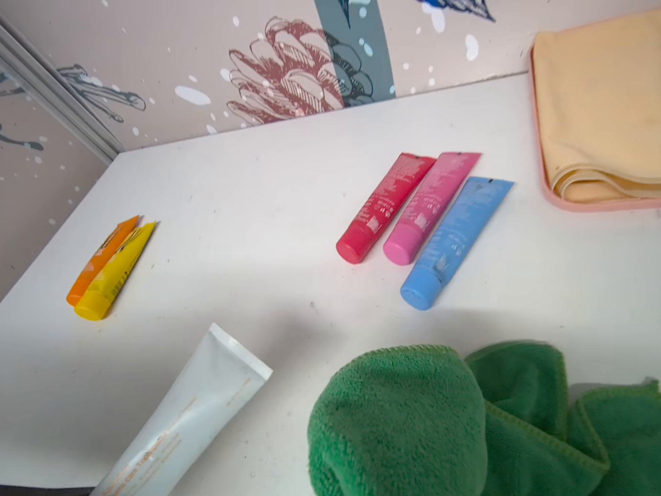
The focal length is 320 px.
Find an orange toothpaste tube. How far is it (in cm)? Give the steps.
Position in the image: (113, 243)
Opposite edges: (67, 302), (131, 218)
Apparent size = √((131 - 67)² + (302 - 218)²) = 106 px
Real size ≈ 13.9 cm
Depth = focal length × real size / apparent size = 320 × 13.9 / 106 = 42.0 cm
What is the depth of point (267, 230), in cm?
37.7
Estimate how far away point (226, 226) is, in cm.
40.7
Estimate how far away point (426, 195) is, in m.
0.304
